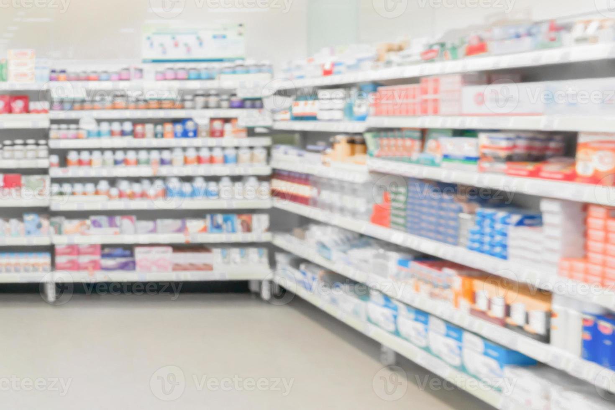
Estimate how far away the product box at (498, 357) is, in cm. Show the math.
Edges: (462, 333), (536, 364)
Physical size ≈ 39.7 cm
Apparent size = √((536 - 462)² + (364 - 333)²) = 80 px
Focal length ≈ 760 px
Depth = focal length · physical size / apparent size = 760 · 39.7 / 80 = 377.2 cm
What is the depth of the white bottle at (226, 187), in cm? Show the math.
Edges: (225, 176), (226, 199)
Physical size ≈ 19.8 cm
Apparent size = √((226 - 225)² + (199 - 176)²) = 23 px
Depth = focal length · physical size / apparent size = 760 · 19.8 / 23 = 654.3 cm
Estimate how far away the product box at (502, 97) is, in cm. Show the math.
Edges: (461, 100), (544, 98)
Physical size ≈ 39.1 cm
Apparent size = √((544 - 461)² + (100 - 98)²) = 83 px
Depth = focal length · physical size / apparent size = 760 · 39.1 / 83 = 358.0 cm
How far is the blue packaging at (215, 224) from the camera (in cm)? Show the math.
Edges: (214, 213), (214, 232)
Physical size ≈ 16.4 cm
Apparent size = 232 - 213 = 19 px
Depth = focal length · physical size / apparent size = 760 · 16.4 / 19 = 656.0 cm
